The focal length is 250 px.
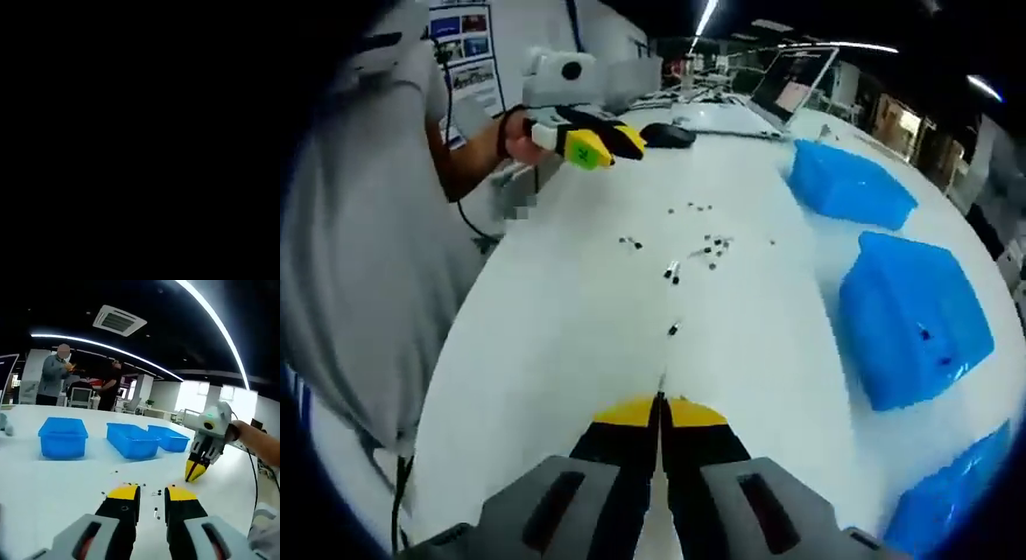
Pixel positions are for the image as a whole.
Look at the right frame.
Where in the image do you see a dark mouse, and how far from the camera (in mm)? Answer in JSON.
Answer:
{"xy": [671, 134], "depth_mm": 344}

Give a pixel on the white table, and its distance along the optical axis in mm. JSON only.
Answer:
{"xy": [560, 316], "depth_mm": 163}

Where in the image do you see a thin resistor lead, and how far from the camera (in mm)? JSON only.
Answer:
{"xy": [661, 380], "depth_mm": 130}

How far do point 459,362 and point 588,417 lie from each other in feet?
0.39

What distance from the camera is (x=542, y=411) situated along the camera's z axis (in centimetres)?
11.8

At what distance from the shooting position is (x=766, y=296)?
163 millimetres

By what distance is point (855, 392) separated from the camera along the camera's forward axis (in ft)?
0.35

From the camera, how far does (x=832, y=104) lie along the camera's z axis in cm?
254.7

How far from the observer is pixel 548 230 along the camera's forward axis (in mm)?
231

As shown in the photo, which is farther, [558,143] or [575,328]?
[558,143]

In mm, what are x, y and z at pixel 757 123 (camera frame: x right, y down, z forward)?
(225, -363, 445)

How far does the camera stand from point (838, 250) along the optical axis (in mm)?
189

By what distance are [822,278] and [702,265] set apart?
0.10 metres

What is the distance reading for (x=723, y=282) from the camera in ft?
0.57

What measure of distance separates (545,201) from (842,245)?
341mm

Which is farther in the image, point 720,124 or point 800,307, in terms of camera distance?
point 720,124

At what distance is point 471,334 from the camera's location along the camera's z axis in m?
0.15

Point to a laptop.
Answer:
(793, 76)

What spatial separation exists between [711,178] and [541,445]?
31.2cm

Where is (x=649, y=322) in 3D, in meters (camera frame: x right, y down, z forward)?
(-0.006, 0.026, 0.156)
